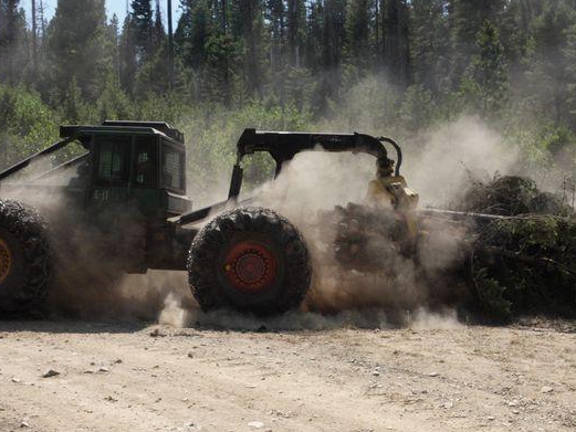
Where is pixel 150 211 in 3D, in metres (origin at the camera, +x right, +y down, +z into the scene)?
(-1.86, -0.06, 10.13)

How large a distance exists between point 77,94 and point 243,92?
58.2 feet

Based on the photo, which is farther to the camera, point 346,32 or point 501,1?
point 346,32

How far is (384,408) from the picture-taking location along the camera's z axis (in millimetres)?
5815

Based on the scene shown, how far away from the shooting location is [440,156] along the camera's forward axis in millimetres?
13687

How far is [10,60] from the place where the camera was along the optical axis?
3709 centimetres

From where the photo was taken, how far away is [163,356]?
7510 millimetres

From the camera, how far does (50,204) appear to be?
1017cm

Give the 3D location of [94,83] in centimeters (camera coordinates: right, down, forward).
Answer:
(-1037, -715, 4001)

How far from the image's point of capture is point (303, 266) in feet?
31.2

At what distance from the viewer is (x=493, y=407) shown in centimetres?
584

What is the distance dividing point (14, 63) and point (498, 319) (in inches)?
1433

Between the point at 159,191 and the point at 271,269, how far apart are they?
6.39 ft

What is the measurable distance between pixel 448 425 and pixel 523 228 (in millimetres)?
5580

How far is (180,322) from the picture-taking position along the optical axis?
9705 mm

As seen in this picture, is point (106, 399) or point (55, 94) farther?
point (55, 94)

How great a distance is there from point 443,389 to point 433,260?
406 cm

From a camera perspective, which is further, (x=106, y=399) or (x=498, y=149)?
(x=498, y=149)

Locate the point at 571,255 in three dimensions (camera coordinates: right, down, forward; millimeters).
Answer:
(4084, 574, 10395)

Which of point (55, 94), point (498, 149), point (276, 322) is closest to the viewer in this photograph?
point (276, 322)

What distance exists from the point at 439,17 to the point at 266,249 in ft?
176

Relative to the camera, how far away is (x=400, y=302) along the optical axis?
1019cm

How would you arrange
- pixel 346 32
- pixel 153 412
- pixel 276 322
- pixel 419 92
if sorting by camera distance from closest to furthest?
pixel 153 412, pixel 276 322, pixel 419 92, pixel 346 32
